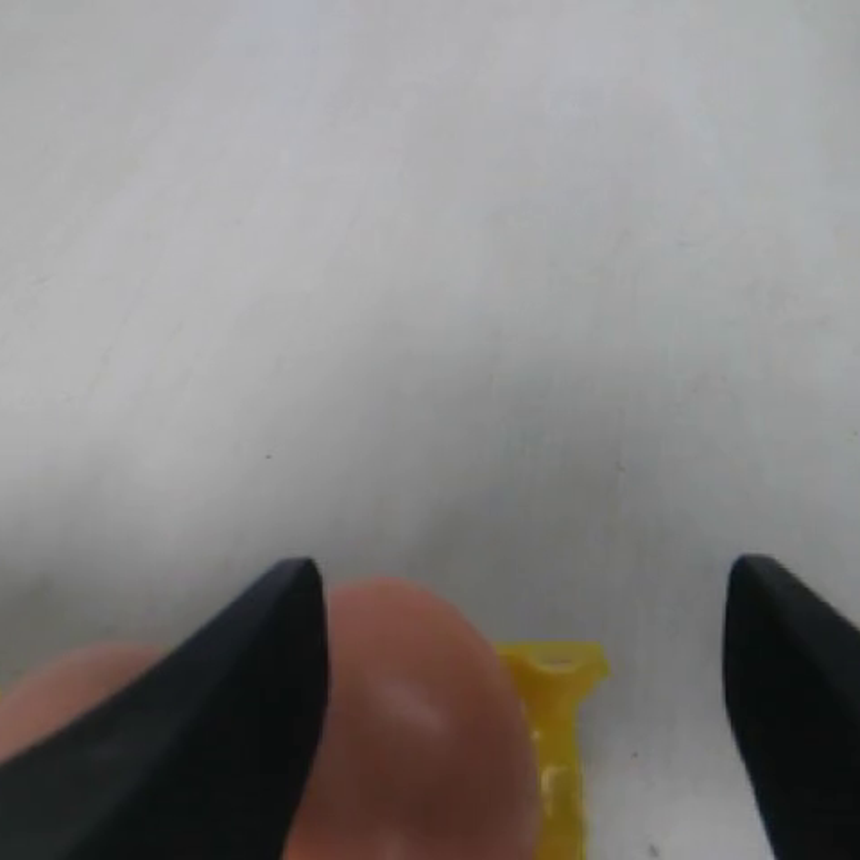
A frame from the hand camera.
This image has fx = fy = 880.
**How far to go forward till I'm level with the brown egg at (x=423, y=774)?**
0.008 m

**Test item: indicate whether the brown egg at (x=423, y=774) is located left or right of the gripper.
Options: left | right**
left

